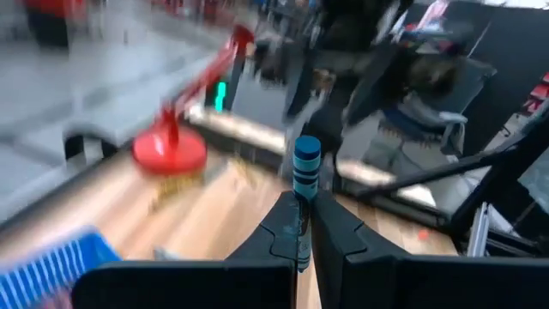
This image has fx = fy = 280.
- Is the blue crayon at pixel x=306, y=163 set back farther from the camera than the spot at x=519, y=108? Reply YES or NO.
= NO.
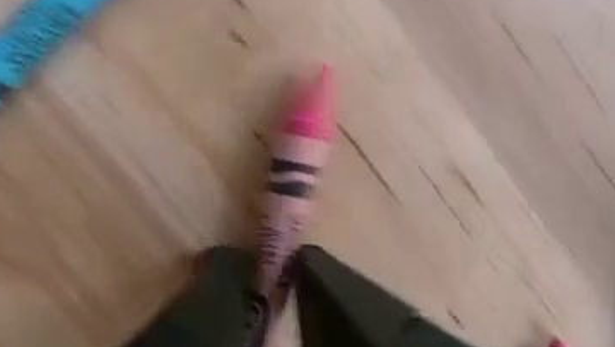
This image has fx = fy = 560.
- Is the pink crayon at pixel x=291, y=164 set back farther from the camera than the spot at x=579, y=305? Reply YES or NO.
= NO.
